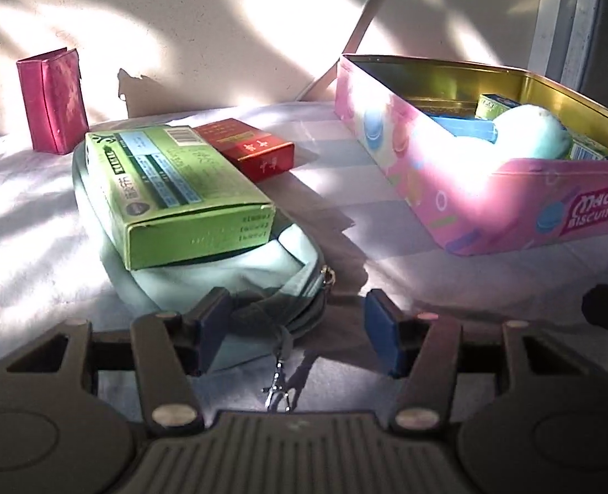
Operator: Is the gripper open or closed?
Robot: Open
Operator: The spot at pixel (573, 375) nearer to the lens than the magenta box near (53, 101)?
Robot: Yes.
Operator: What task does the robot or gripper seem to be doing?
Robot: Picking up small items, perhaps to put in the tin
Operator: How much is the distance from the spot near (533, 131) to the green box near (180, 194), in cm?
Robot: Best guess: 22.8 cm.
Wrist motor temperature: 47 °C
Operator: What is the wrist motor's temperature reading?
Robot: 47 °C
Operator: Depth estimate for the green box near (180, 194), please. Measure in cm.
Robot: Roughly 19.2 cm from the viewpoint.
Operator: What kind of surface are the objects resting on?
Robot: A pale, striped or checked cloth
